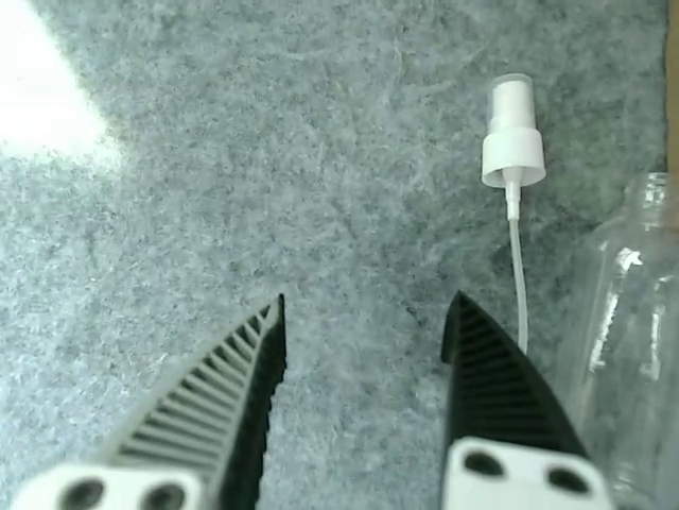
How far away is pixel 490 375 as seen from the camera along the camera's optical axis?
0.101 metres

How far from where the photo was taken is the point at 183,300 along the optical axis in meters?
0.200

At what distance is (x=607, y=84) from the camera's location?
0.191 meters

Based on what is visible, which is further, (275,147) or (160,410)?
(275,147)

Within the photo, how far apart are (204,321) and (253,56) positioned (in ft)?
0.378

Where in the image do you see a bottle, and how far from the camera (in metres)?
(637, 320), 0.178 metres

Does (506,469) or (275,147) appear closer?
(506,469)

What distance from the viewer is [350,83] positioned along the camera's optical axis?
0.203 meters

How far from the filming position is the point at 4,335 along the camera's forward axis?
20.8 centimetres

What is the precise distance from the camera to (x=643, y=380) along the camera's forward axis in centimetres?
17.6

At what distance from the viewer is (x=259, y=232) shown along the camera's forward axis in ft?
0.652

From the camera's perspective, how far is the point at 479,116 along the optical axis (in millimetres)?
195

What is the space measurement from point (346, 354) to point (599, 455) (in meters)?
0.099

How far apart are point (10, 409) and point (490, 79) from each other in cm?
24.5

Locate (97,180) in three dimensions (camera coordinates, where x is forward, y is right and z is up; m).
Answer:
(0.210, -0.106, 0.035)

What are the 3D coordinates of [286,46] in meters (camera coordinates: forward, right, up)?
(0.208, -0.023, 0.092)

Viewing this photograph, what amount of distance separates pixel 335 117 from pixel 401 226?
0.054 meters
